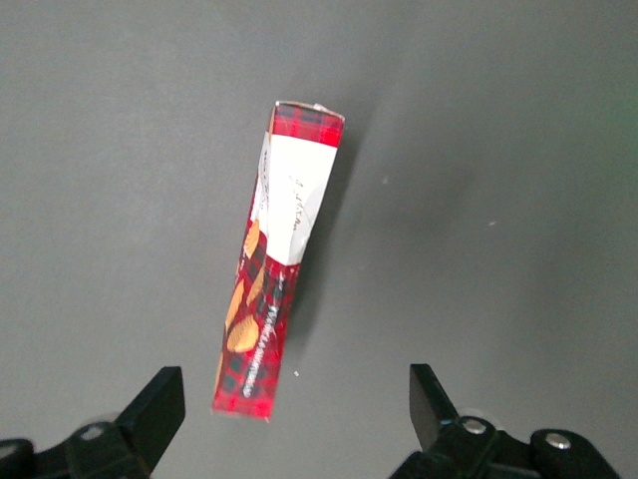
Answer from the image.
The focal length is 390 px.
Looking at this photo, is the red cookie box at (275, 270) farther from the camera than the surface at (454, 294)? Yes or no?
no
Tell me the distance from the viewpoint to the surface at (539, 38).
332 mm
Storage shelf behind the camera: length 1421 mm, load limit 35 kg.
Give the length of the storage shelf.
1421 mm
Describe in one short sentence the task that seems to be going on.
The gripper seems to be approaching a box, perhaps to pick it up.
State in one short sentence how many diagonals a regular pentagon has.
A regular pentagon has five diagonals.
what depth is the surface at (520, 254) at
388 mm
What distance separates the surface at (69, 372) from the camera?
359 mm
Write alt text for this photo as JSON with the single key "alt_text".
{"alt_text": "A narrow red plaid and white box with pictures of cookies lies on a grey surface, with two black gripper fingers at the bottom of the view."}
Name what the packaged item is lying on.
A plain grey surface
